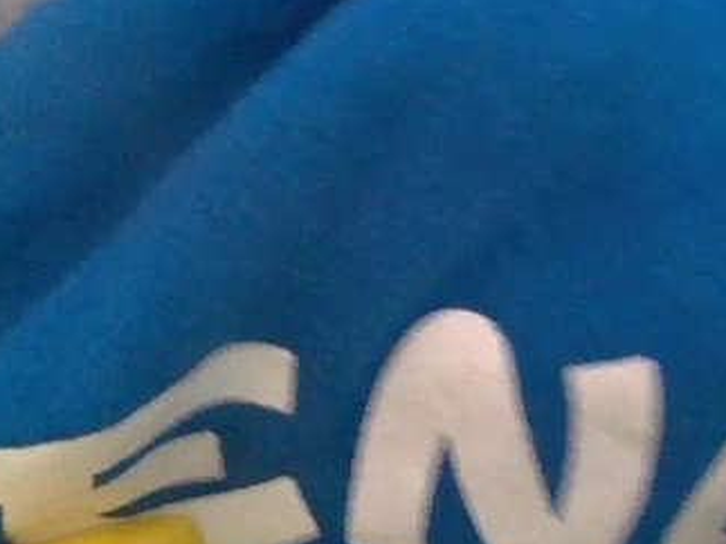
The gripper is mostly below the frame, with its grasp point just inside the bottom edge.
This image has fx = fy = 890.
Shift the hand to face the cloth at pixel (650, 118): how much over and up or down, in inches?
right 0.7, up 1.6
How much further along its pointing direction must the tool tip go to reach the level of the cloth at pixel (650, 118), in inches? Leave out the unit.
0.7
